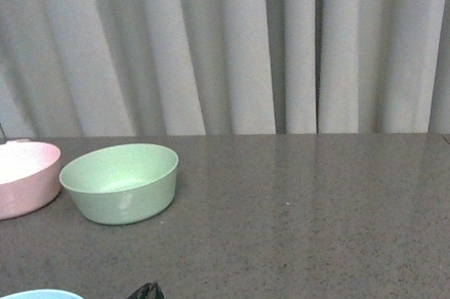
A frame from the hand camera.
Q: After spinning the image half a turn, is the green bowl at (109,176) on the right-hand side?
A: yes
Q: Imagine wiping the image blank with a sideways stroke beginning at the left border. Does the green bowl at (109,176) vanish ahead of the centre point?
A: yes
